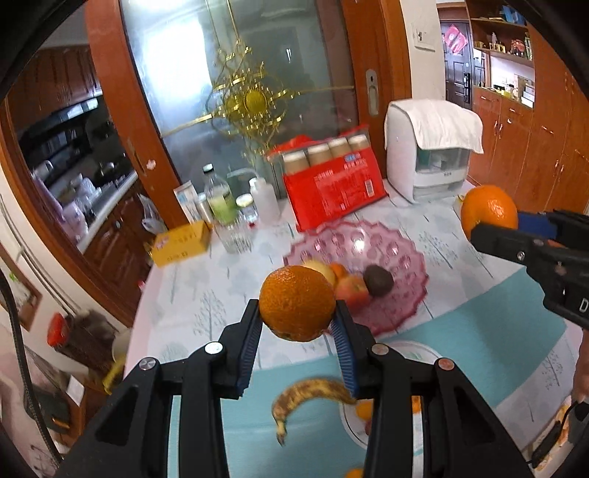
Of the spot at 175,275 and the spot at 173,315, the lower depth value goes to the spot at 173,315.
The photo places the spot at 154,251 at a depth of 0.597m.
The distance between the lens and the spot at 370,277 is 0.401m.
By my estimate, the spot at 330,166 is 0.530m from the camera.
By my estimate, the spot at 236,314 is 0.458m from the camera.
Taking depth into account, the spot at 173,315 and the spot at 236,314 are 0.175m apart.
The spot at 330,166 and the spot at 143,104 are 0.573m apart.
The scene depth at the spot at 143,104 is 0.444m.
